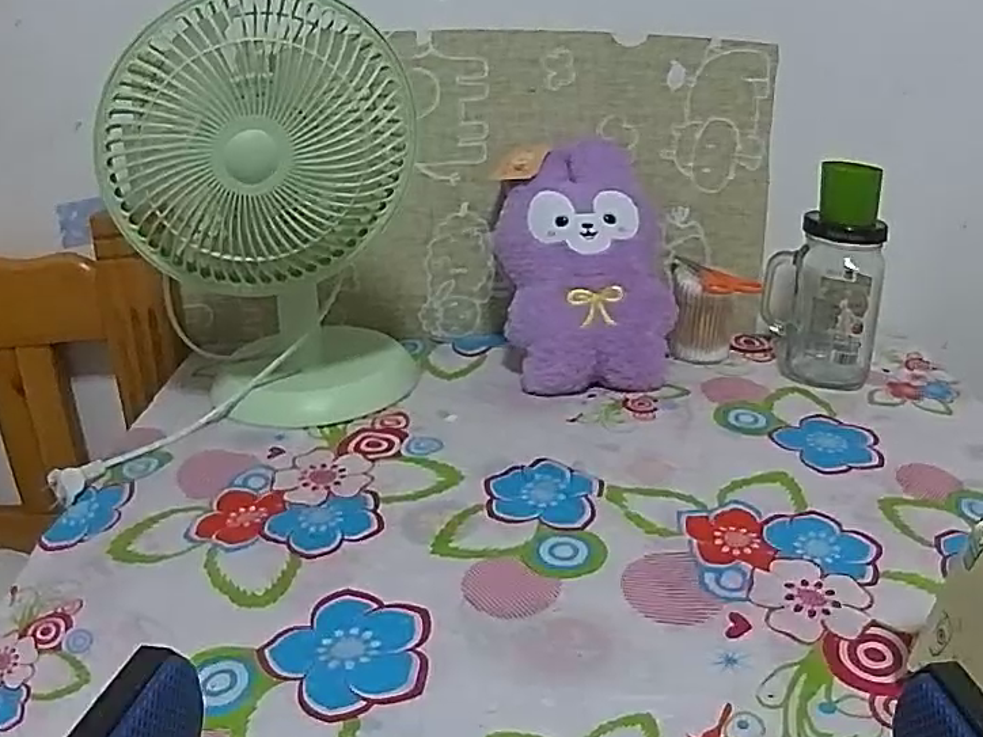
Imagine a barrier running down the right edge of the frame. Which would be nearer to it sideways, the mint-green desk fan or the green lid? Answer in JSON. Answer: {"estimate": "the green lid"}
If y increases upward from the bottom of the image, is the y of the purple plush toy minus the y of the mint-green desk fan positive or negative? Answer in JSON. Answer: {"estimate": "negative"}
Would the test x > width / 2 evaluate to true for the mint-green desk fan? Answer in JSON. Answer: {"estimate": "no"}
From the camera's view, which side of the green lid should I push, left or right, to slide it away from the purple plush toy? Answer in JSON. Answer: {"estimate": "left"}
If fog creeps into the image from the top edge, which of the purple plush toy or the green lid is swallowed first? Answer in JSON. Answer: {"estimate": "the green lid"}
